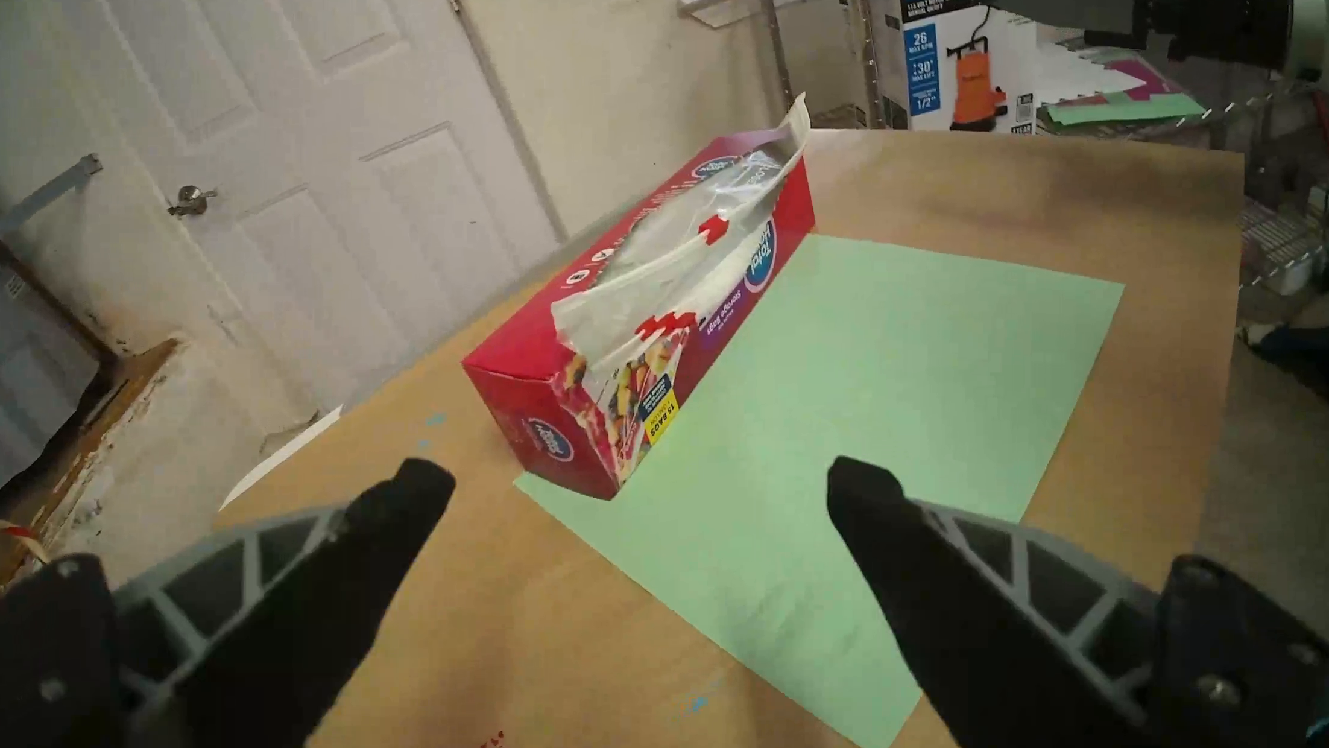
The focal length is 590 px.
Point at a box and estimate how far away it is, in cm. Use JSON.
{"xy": [584, 379], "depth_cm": 25.9}
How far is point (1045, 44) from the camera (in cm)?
101.5
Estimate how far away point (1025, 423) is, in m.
0.24
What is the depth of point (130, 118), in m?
1.10
